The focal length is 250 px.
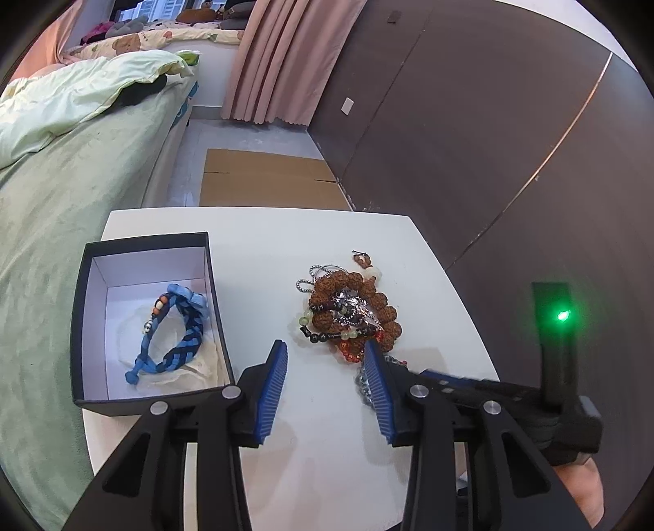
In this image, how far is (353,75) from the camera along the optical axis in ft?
3.510

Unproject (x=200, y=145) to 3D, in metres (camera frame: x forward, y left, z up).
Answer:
(1.111, 0.700, 0.743)

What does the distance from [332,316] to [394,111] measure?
102.0 centimetres

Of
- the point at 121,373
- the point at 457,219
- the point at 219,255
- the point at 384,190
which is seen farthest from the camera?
the point at 384,190

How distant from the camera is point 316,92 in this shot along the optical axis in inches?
51.71

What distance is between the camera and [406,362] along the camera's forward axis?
9.48 inches

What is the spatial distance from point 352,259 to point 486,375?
0.788ft

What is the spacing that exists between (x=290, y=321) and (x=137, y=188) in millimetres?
382

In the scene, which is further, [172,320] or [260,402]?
[172,320]

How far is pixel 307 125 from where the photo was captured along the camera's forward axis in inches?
60.45

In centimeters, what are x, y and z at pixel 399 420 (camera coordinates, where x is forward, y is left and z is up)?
(6.3, -2.1, -4.1)

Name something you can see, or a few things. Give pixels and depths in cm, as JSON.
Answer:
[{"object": "desk", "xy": [285, 245], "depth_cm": 28.0}]

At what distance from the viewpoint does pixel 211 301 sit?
0.522ft

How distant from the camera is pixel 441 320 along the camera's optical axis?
0.981 feet

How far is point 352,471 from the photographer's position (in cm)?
16.2

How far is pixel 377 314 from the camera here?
0.261 metres

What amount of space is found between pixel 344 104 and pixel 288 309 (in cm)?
139.5

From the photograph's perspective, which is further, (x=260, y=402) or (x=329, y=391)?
(x=329, y=391)
